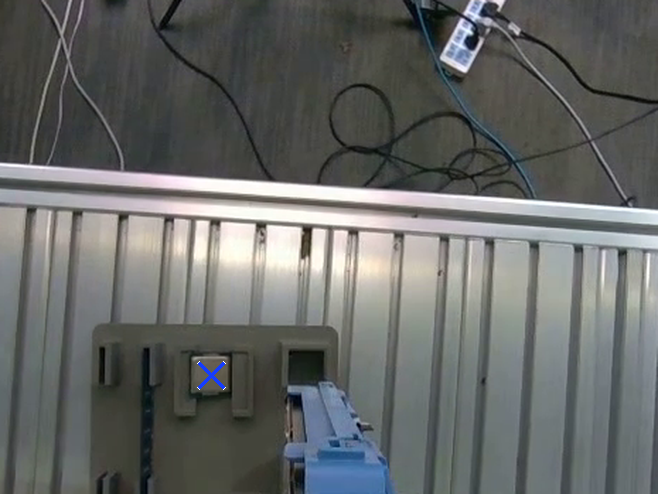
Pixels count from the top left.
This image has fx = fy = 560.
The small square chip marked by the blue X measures 3.2 centimetres across.
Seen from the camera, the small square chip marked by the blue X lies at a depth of 46.5 centimetres.
